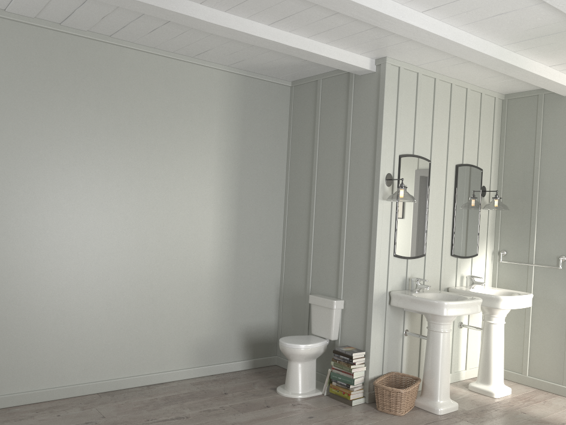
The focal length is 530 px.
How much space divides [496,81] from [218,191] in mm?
2709

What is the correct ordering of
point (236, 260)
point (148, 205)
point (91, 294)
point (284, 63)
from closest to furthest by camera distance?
point (91, 294), point (148, 205), point (284, 63), point (236, 260)

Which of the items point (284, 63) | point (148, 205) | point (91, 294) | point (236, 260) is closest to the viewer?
point (91, 294)

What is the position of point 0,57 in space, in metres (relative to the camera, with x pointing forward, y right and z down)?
(3.56, -1.95, -1.07)

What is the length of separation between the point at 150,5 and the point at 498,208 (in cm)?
359

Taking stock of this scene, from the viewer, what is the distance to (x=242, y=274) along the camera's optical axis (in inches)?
194

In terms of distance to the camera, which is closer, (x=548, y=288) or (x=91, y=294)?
(x=91, y=294)

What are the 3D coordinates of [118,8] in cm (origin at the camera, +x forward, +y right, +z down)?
(347, -109, -135)

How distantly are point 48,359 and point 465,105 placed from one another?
4.18 metres

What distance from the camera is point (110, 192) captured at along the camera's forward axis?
4.08m

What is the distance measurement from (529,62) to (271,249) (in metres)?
2.67

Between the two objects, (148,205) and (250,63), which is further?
(250,63)

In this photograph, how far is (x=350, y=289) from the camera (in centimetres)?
450

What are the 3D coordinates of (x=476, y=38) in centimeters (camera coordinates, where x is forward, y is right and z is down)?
(377, 133, -120)

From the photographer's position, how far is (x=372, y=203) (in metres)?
4.36

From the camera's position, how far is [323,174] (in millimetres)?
4822

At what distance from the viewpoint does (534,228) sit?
5131 mm

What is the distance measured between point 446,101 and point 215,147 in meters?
2.10

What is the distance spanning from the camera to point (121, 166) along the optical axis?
4.13m

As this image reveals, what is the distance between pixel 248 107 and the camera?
16.1ft

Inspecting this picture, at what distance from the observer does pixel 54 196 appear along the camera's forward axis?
381 centimetres

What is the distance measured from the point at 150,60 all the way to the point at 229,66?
2.51 ft

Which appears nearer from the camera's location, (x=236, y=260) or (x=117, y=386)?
(x=117, y=386)
